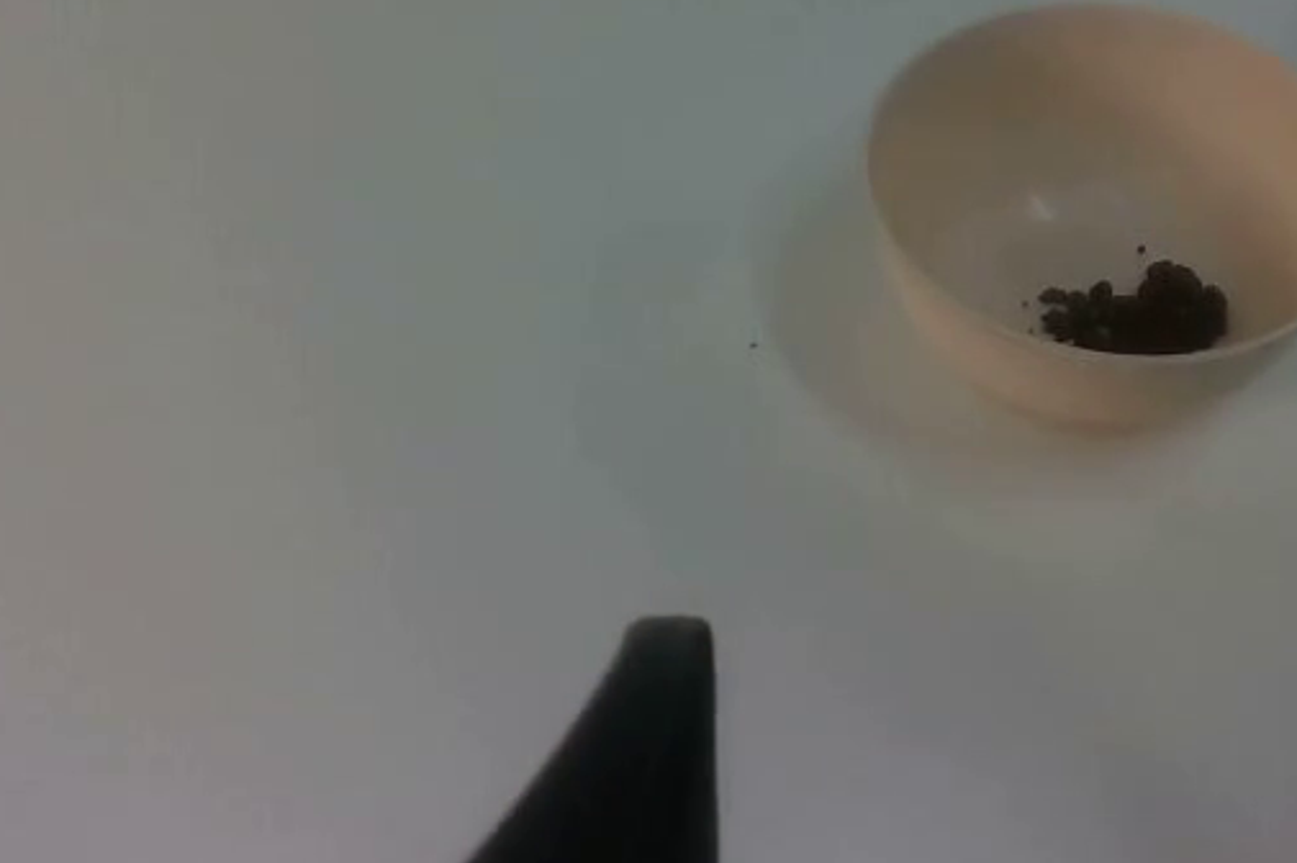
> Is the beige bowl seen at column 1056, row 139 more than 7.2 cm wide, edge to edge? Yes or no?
yes
